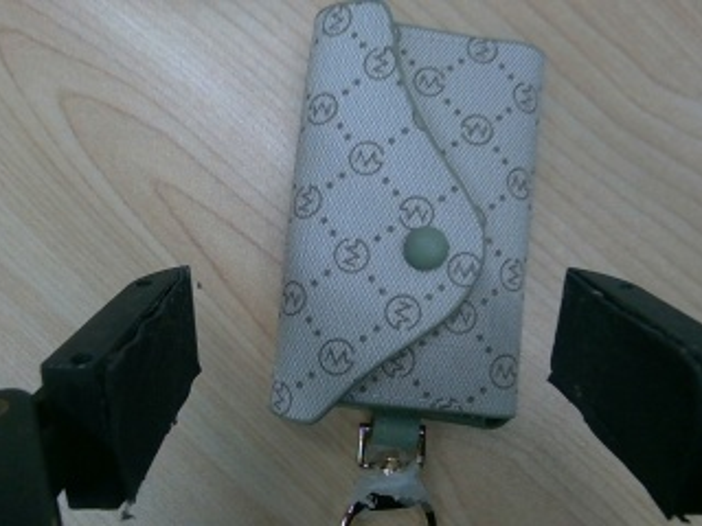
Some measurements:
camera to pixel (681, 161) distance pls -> approx. 5.9 inches
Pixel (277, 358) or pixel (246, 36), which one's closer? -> pixel (277, 358)
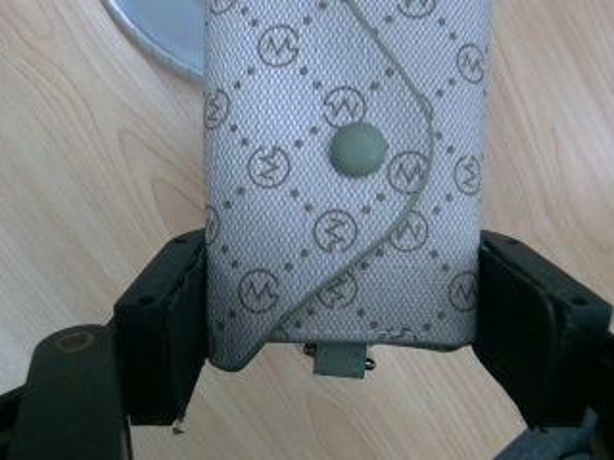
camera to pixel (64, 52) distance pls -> approx. 7.8 inches
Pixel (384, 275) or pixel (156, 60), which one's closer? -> pixel (384, 275)
